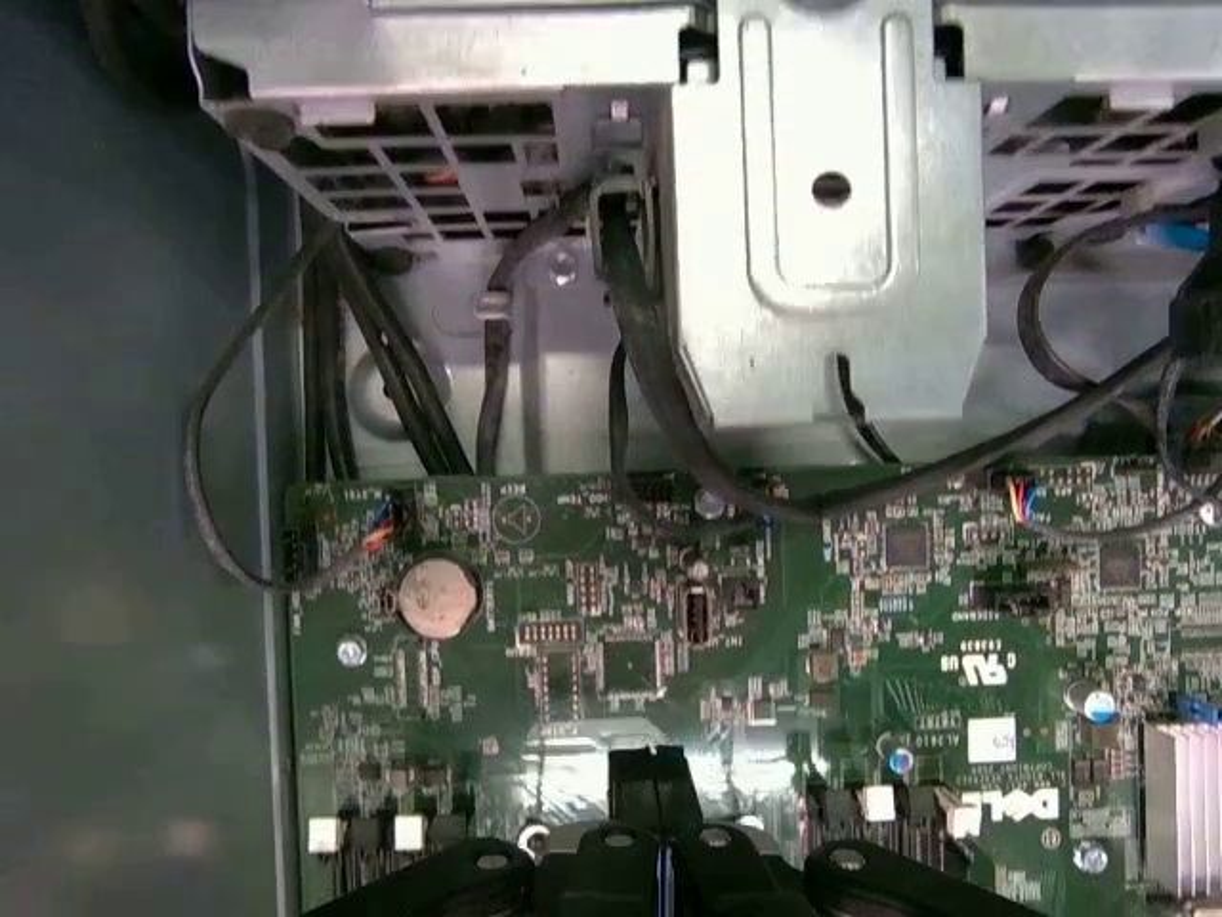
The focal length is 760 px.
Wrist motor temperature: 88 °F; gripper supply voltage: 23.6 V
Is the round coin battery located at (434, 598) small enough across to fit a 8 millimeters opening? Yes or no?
No.
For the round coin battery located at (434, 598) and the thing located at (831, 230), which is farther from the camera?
The round coin battery.
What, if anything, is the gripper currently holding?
Nothing visible
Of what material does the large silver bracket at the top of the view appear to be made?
Sheet metal
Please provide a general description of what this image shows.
The image shows a black gripper above a green Dell circuit board inside a metal chassis, with dark cables running between the board and the perforated metal structure behind it.
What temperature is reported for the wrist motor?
88 °F
